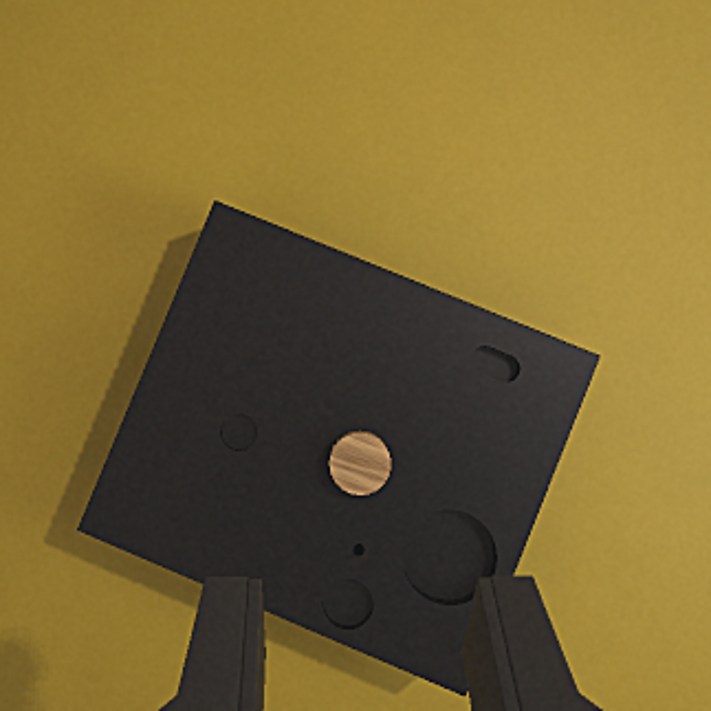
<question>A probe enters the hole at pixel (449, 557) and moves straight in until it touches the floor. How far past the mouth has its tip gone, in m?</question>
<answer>0.008 m</answer>
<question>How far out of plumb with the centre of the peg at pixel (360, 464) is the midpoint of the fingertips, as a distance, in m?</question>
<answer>0.008 m</answer>
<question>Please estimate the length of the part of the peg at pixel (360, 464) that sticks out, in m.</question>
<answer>0.010 m</answer>
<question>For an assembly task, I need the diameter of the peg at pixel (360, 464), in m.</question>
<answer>0.027 m</answer>
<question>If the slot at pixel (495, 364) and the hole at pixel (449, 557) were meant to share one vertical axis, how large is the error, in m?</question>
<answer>0.090 m</answer>
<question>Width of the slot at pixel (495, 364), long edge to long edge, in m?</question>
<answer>0.013 m</answer>
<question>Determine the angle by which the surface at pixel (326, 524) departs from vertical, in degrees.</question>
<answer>90 deg</answer>
